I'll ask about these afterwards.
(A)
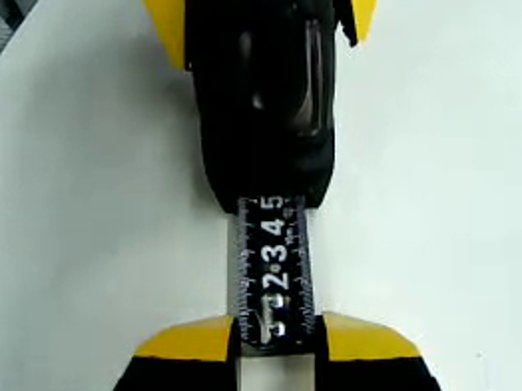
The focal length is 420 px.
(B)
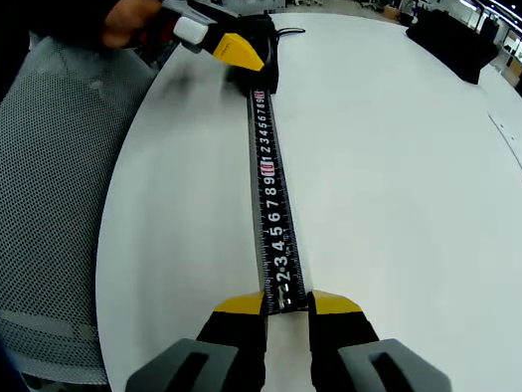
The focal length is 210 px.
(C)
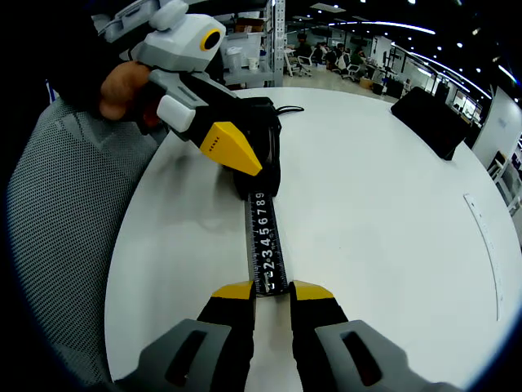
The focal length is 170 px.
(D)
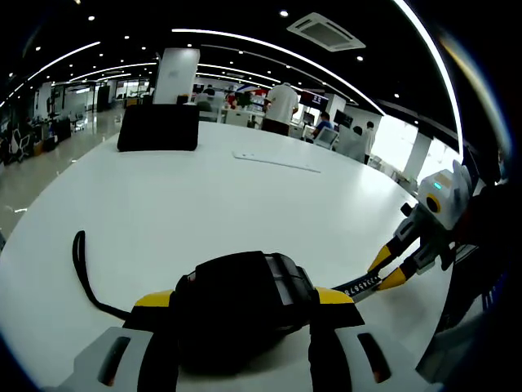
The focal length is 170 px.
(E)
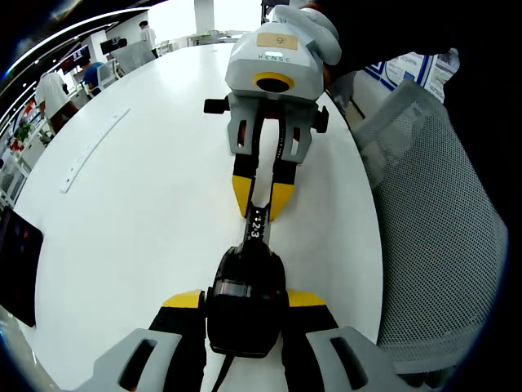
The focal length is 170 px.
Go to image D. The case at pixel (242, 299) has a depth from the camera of 6.5 centimetres.
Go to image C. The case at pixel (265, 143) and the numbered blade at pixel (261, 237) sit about 7.6 centimetres from each other.
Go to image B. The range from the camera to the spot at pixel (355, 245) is 13.5 centimetres.
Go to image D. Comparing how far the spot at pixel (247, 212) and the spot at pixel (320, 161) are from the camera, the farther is the spot at pixel (320, 161).
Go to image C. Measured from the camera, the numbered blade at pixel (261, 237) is 13.2 centimetres away.
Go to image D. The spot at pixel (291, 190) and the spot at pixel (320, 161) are 40.5 centimetres apart.
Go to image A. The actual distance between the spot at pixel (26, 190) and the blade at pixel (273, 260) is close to 11.4 centimetres.
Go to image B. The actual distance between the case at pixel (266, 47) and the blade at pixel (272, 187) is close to 14.2 centimetres.
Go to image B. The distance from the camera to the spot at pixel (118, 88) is 22.7 centimetres.
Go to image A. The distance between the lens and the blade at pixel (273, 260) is 13.5 centimetres.
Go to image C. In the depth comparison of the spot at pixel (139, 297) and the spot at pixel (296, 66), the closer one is the spot at pixel (139, 297).
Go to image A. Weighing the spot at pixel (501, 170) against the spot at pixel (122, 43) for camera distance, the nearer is the spot at pixel (501, 170).
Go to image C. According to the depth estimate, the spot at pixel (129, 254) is 13.3 centimetres from the camera.
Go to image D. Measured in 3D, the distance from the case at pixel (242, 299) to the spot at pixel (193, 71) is 565.3 centimetres.
